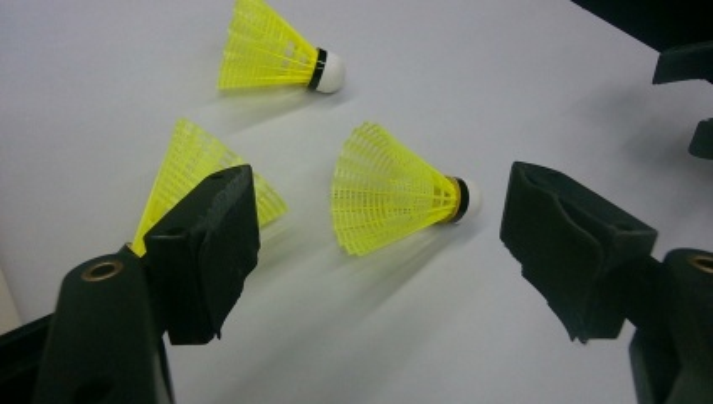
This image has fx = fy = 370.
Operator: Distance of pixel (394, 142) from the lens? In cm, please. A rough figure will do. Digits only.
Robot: 17
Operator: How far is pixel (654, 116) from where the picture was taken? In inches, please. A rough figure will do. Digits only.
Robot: 12
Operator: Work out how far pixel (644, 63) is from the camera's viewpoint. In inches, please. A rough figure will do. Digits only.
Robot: 14
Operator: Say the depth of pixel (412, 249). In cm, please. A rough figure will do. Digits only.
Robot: 21
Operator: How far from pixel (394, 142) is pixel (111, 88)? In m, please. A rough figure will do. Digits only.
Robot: 0.19
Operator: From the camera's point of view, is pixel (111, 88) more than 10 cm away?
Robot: yes
